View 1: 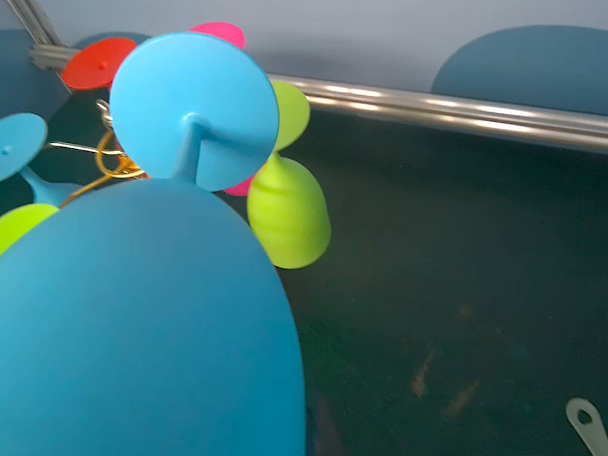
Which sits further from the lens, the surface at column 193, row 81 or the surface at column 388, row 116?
The surface at column 388, row 116.
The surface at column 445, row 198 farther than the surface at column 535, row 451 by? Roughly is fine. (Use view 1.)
Roughly 164 mm farther from the camera.
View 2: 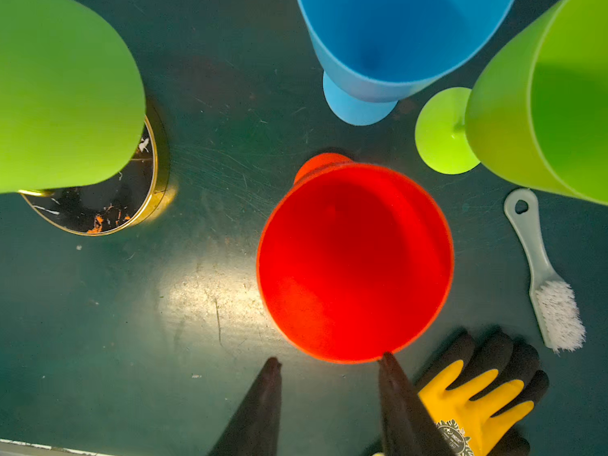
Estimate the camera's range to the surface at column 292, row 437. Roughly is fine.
Roughly 347 mm from the viewpoint.
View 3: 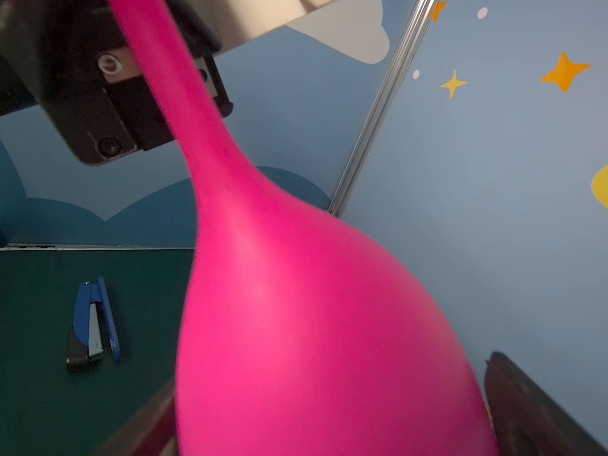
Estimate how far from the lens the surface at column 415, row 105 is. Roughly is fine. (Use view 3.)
Roughly 672 mm.
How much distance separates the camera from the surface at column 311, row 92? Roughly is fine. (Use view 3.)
Around 697 mm.
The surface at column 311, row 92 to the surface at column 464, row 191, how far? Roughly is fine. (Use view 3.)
Close to 403 mm.
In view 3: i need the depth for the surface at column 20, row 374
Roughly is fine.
It's about 488 mm away.
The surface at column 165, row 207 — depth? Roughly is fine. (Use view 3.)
That's 753 mm.
